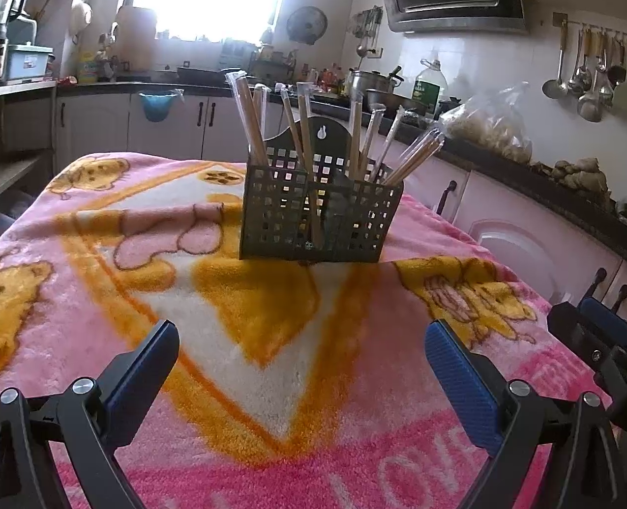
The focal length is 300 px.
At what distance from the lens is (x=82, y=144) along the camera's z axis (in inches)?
44.32

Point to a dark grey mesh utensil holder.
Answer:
(319, 213)

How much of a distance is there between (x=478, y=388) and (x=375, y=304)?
0.237 metres

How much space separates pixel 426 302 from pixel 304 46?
2.121 metres

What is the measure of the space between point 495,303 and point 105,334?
43.9cm

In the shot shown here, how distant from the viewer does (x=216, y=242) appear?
1.146ft

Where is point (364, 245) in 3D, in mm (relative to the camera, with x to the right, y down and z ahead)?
(61, -11, 361)

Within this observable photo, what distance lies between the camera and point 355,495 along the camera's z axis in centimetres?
13.4

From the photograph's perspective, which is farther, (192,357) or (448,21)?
(448,21)

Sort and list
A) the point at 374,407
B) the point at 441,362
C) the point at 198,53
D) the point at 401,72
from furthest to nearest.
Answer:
the point at 198,53 > the point at 401,72 > the point at 374,407 > the point at 441,362

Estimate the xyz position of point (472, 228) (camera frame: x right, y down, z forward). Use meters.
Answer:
(0.347, -0.053, 0.596)

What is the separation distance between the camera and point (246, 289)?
0.284m

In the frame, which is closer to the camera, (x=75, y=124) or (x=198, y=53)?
(x=75, y=124)

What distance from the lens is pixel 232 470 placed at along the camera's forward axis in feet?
0.446

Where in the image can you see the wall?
(534,59)

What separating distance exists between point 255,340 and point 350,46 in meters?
2.219

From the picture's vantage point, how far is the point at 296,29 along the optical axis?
1697 millimetres

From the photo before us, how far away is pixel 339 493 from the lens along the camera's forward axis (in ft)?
0.441

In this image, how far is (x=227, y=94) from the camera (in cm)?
134.0
